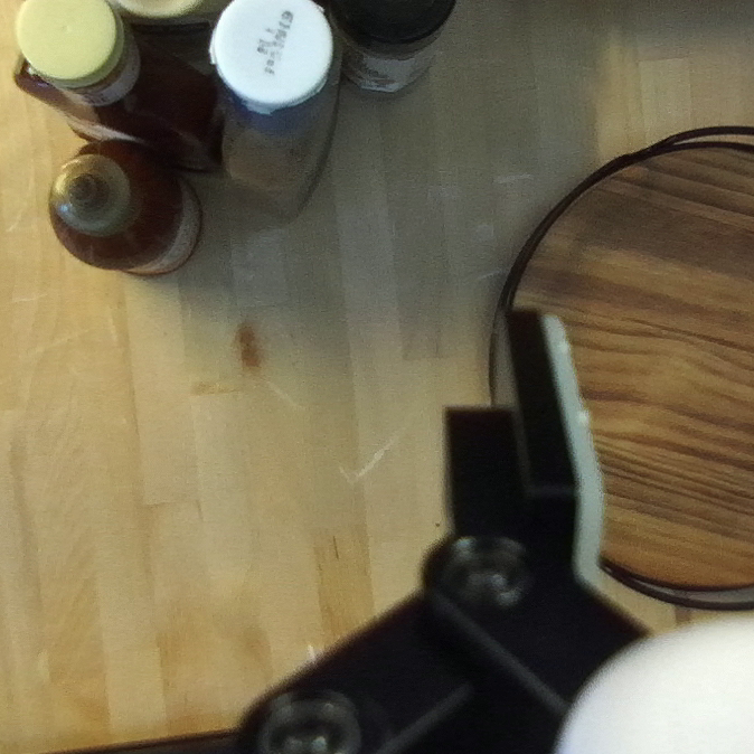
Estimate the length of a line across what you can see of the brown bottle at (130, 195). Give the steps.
True size ≈ 5.1 cm
Endpoints: (106, 268), (145, 152)
Size in the image = √((145 - 106)² + (268 - 152)²) = 122 px
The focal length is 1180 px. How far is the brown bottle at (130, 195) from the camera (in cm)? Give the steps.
Depth = focal length × true size / size in the image = 1180 × 5.1 / 122 = 49.3 cm
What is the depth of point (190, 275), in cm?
61.2
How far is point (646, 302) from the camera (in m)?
0.60
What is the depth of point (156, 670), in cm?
61.1
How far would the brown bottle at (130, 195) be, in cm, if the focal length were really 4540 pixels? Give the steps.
Depth = focal length × true size / size in the image = 4540 × 5.1 / 122 = 189.8 cm
